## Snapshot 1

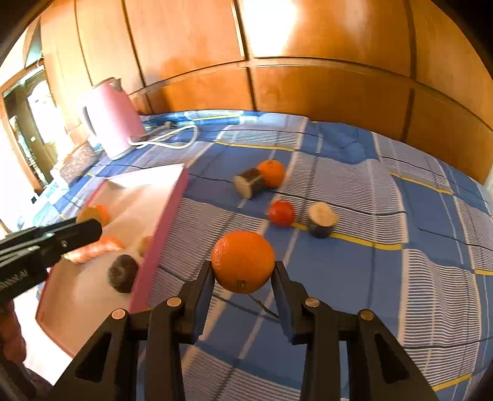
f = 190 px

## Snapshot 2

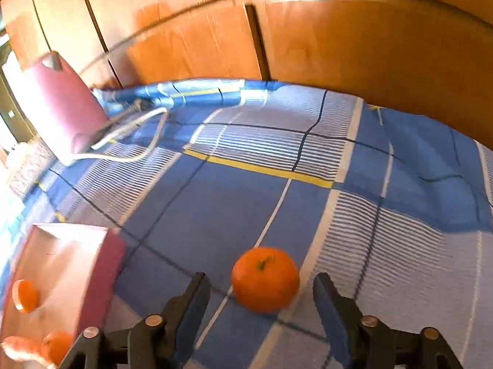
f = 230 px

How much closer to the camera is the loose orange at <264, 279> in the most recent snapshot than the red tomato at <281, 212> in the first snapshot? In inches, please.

3.5 in

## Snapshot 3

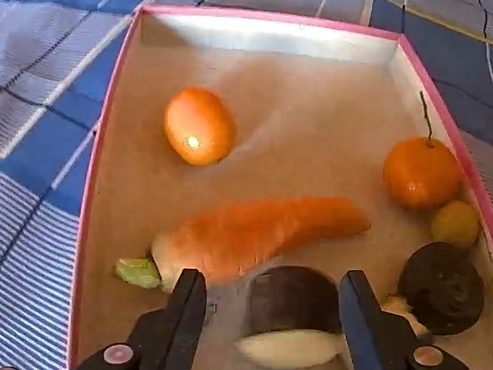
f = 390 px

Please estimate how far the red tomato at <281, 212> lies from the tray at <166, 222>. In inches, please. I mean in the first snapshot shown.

5.4 in

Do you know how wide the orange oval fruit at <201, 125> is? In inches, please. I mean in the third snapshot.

1.3 in

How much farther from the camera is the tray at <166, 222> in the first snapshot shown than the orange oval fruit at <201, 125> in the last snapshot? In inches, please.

1.6 in

